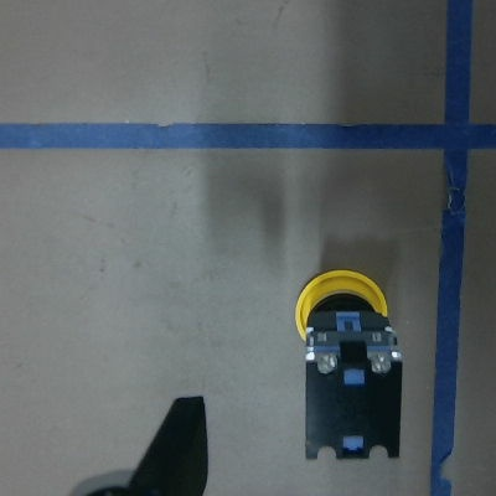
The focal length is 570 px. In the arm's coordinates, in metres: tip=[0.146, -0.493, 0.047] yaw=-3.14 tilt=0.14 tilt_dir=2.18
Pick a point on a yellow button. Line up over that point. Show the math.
Yellow button: at (354, 378)
Where the gripper would land: (375, 406)
Gap right in the image ≈ -0.006 m
Gap up in the image ≈ 0.010 m
Image right, in the arm's axes = (cos(yaw), sin(yaw)) = (cos(-3.14), sin(-3.14)) = (-1.000, -0.002)
Image up, in the arm's axes = (-sin(yaw), cos(yaw)) = (0.002, -1.000)
Move = gap right × image right + gap up × image up = -0.006 × (-1.000, -0.002) + 0.010 × (0.002, -1.000) = (0.006, -0.010) m
New position = tip + move = (0.146, -0.493) + (0.006, -0.010) = (0.152, -0.503) m
Length of the move = √(0.006² + (-0.010)²) = 0.012 m
Lined up already (within 0.02 m)? 0.012 < 0.02, so yes
